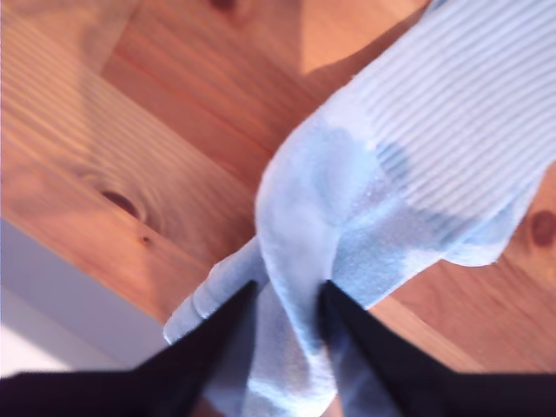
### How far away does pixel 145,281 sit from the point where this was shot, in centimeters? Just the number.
18.6

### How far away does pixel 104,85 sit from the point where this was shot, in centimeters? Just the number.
15.5

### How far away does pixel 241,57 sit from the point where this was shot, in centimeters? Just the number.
14.7

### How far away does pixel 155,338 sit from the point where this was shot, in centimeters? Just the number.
19.8

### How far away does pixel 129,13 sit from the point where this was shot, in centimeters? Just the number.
14.5

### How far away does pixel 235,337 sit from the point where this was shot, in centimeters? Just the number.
9.6

